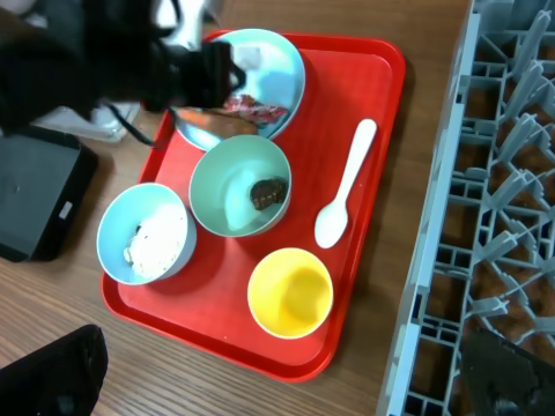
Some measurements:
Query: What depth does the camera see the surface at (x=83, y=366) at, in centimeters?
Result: 8.5 cm
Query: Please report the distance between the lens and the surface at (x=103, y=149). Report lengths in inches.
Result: 21.6 in
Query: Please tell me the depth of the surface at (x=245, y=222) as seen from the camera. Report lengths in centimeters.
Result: 44.5 cm
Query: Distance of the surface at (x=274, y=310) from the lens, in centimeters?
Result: 37.5 cm
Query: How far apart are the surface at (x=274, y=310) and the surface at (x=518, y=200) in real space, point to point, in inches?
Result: 10.4 in
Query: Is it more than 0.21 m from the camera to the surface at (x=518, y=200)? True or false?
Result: true
